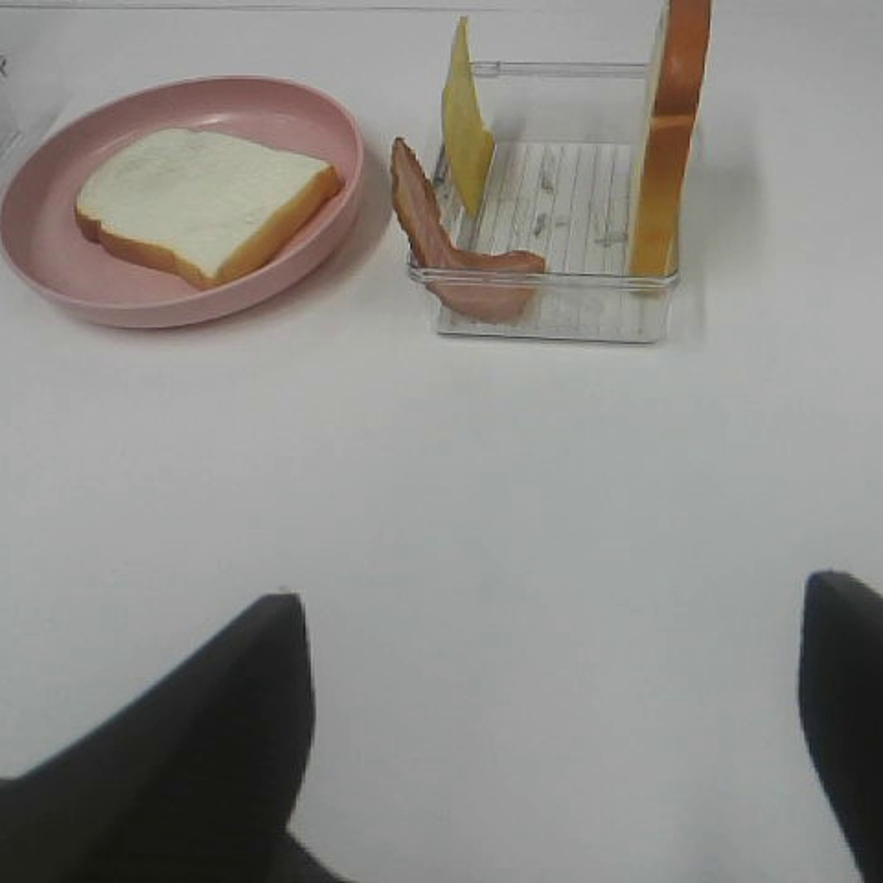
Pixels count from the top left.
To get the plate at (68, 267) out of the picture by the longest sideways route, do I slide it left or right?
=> right
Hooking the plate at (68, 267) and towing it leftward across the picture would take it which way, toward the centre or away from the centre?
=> away from the centre
